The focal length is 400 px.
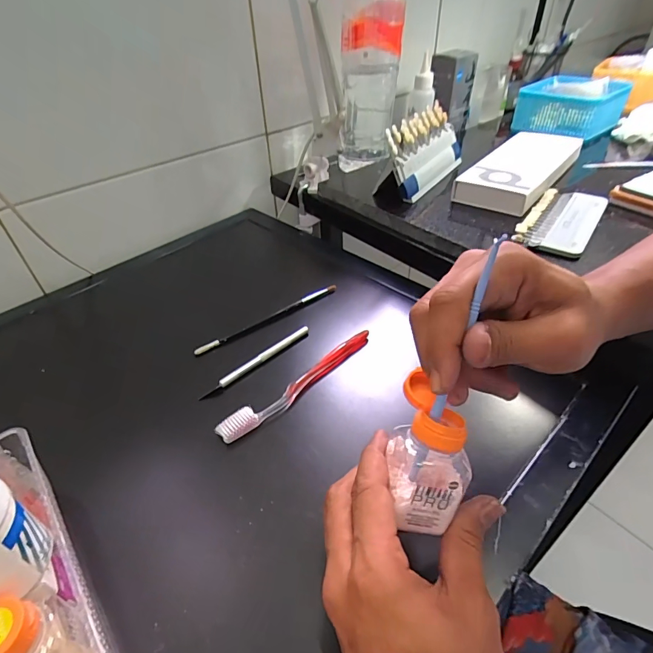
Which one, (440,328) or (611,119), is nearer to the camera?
(440,328)

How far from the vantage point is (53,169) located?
71.1 cm

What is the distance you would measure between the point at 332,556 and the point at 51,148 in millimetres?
789

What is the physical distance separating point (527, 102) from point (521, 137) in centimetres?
12.3

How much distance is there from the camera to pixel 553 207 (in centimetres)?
48.7

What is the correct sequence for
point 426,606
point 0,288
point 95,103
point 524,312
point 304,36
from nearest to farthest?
1. point 426,606
2. point 524,312
3. point 304,36
4. point 0,288
5. point 95,103

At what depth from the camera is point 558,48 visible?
2.772ft

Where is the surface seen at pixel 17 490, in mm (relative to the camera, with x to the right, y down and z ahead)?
(-221, 117, 275)

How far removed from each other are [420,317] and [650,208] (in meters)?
0.407

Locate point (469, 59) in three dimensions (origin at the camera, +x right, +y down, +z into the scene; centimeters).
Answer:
(23.0, -43.1, 67.7)

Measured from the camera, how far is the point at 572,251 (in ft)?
1.370

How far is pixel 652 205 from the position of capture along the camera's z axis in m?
0.473

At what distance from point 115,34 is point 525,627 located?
83.9cm

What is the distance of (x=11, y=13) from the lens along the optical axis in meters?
0.528

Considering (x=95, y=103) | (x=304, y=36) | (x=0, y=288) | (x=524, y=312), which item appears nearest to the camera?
(x=524, y=312)

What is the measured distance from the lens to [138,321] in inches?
23.84

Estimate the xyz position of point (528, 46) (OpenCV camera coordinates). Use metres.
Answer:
(0.402, -0.560, 0.845)

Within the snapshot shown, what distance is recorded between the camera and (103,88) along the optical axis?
629 mm

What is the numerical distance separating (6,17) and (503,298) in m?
0.720

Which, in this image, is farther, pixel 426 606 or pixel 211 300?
pixel 211 300

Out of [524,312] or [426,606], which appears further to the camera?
[524,312]

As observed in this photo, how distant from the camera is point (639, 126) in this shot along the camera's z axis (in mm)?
640

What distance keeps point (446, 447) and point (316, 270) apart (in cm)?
41.0
